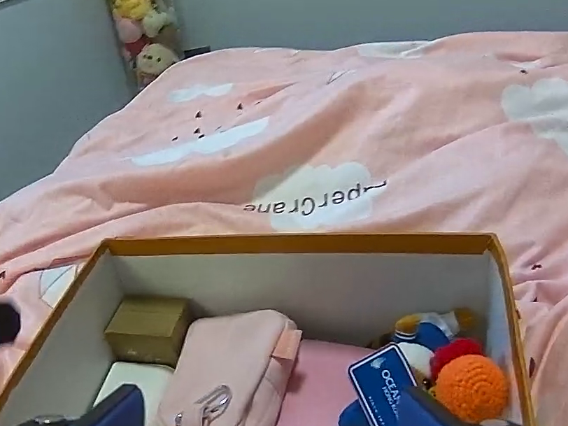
<question>How far is the pink cloud-print duvet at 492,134 from where the picture was taken? In inches, please. Number only.</question>
<answer>21</answer>
<question>How far is the orange-rimmed cardboard box at 302,240 from where the picture was taken? In inches, please. Number only.</question>
<answer>14</answer>
<question>How far is the blue card from where the picture was taken? In inches, please. Number only.</question>
<answer>11</answer>
